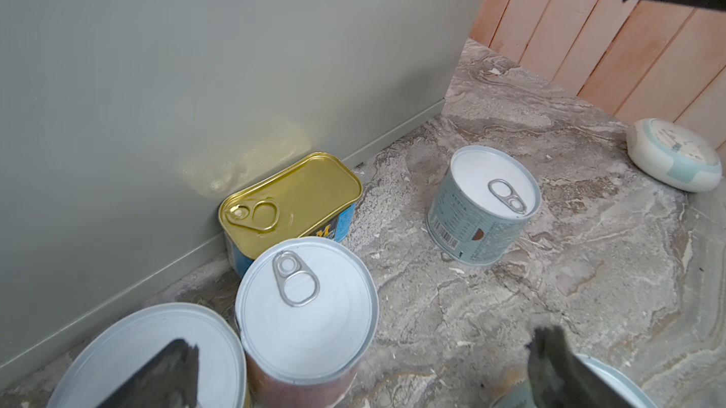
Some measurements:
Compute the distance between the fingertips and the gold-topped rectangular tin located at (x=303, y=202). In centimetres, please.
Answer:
15.5 cm.
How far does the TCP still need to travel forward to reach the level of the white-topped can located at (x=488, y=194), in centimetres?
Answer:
16.2 cm.
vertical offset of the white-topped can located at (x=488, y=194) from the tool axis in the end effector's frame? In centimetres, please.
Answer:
5.4 cm down.
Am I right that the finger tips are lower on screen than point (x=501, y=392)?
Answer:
No.
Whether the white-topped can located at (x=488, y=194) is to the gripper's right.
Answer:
Yes.
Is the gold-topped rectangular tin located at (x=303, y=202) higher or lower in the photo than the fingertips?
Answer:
Higher.
